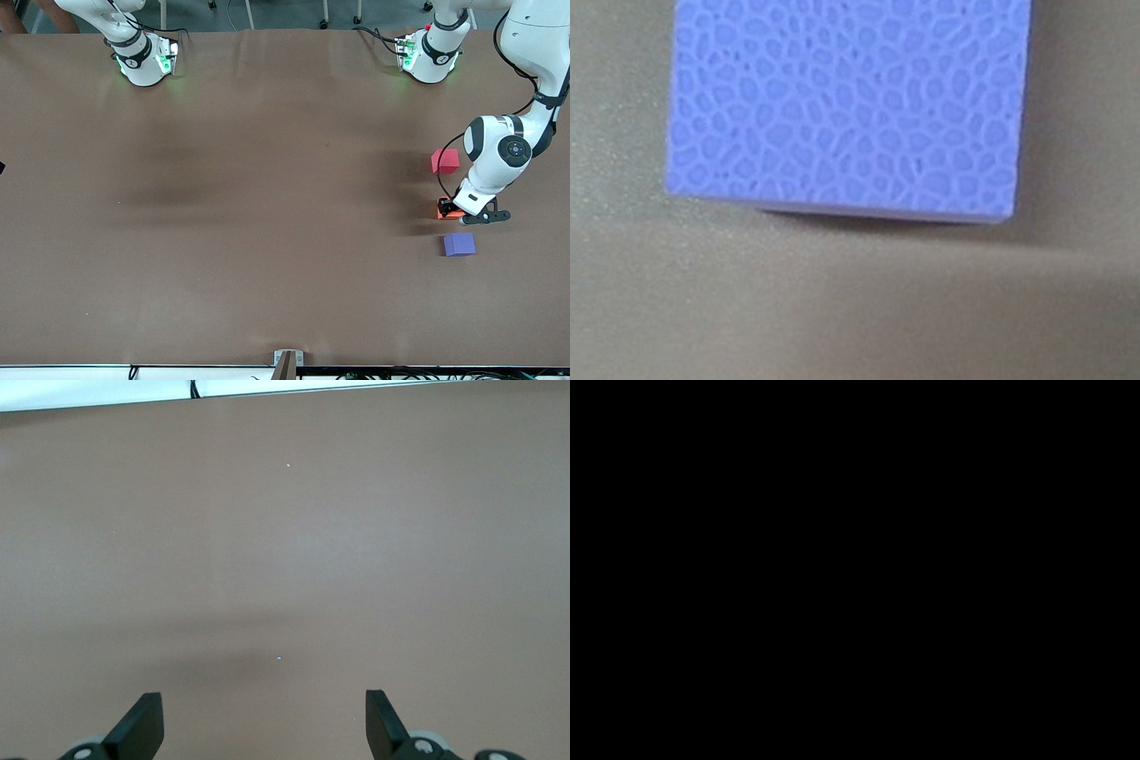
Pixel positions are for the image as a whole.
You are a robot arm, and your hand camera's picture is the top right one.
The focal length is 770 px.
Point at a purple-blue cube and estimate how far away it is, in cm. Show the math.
Location: (853, 27)
Opposite edges: (676, 17), (1027, 41)
Size in the image = sqrt((1027 - 676)^2 + (41 - 17)^2) = 352 px
Physical size: about 5.7 cm
Distance from the camera = focal length * physical size / size in the image = 770 * 5.7 / 352 = 12.5 cm
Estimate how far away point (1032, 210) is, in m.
0.18
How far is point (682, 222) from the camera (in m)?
0.19
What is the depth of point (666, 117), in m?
0.19
